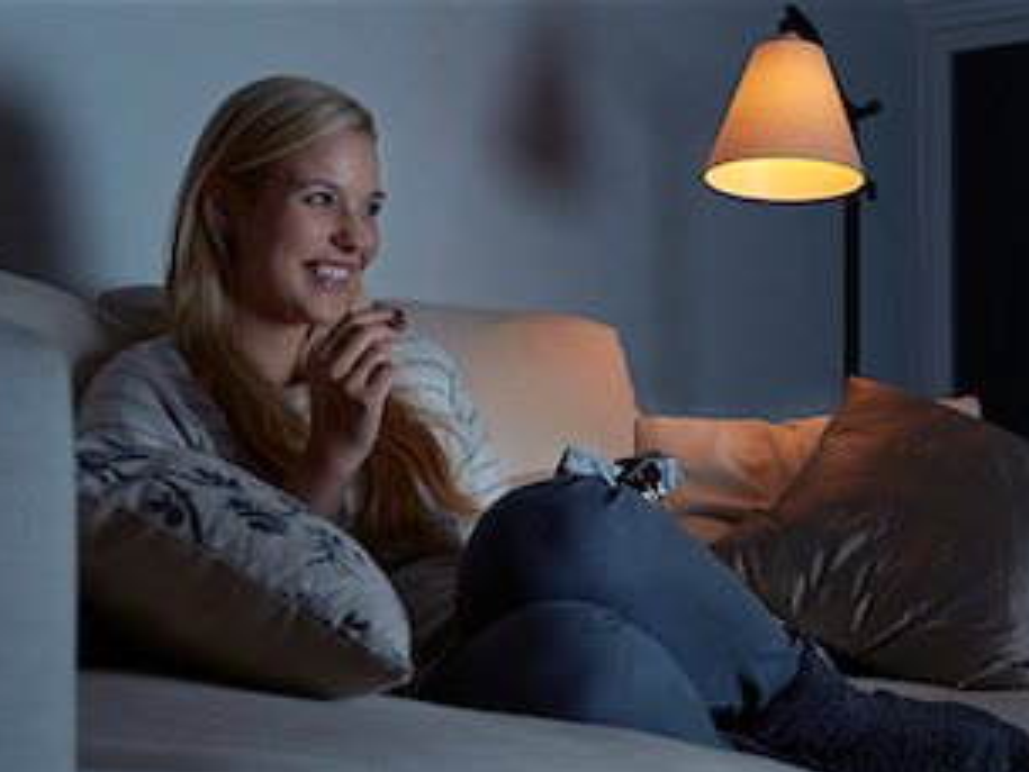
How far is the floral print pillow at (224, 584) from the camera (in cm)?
142.1
